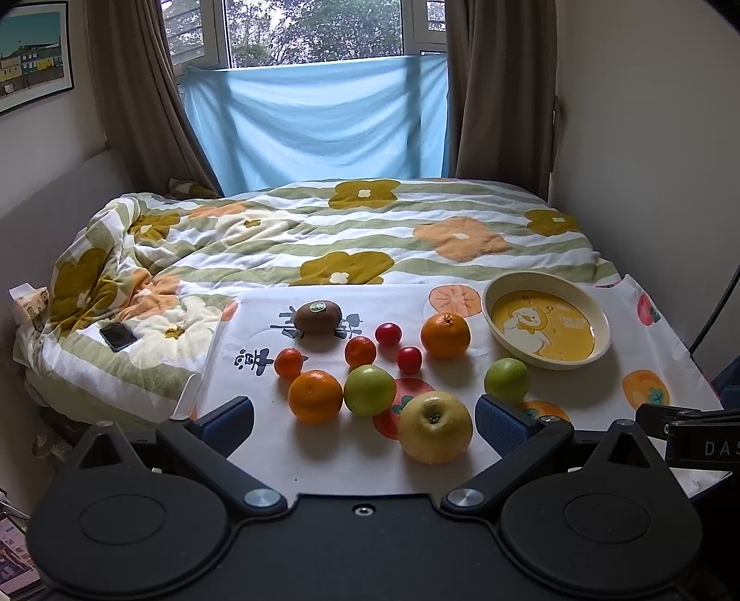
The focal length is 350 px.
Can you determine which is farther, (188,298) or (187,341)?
(188,298)

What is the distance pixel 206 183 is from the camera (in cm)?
159.4

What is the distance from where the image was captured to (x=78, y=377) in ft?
2.125

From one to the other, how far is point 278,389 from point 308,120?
152.9 centimetres

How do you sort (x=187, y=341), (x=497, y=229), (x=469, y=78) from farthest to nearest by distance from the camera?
(x=469, y=78)
(x=497, y=229)
(x=187, y=341)

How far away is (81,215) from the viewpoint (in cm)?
102.8

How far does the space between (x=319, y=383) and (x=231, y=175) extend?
1.675 metres

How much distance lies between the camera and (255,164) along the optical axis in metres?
1.611

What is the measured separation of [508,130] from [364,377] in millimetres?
1550

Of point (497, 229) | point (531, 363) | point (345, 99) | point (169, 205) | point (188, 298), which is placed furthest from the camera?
point (345, 99)

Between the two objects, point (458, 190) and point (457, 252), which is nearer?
point (457, 252)

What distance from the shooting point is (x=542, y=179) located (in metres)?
1.426

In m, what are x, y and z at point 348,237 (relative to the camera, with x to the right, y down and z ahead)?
(-0.049, -0.261, 1.059)

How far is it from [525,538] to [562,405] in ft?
1.241

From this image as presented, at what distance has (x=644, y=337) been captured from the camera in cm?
42.1

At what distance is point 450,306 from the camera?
0.506 m

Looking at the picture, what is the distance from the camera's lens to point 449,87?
1294mm

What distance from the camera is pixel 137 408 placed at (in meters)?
0.645

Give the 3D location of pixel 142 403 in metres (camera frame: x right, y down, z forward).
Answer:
(-0.498, 0.187, 0.645)

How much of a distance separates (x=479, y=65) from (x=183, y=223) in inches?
55.22

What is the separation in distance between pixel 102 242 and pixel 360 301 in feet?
2.936

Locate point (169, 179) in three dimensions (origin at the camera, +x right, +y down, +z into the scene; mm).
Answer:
(-1063, -770, 1551)
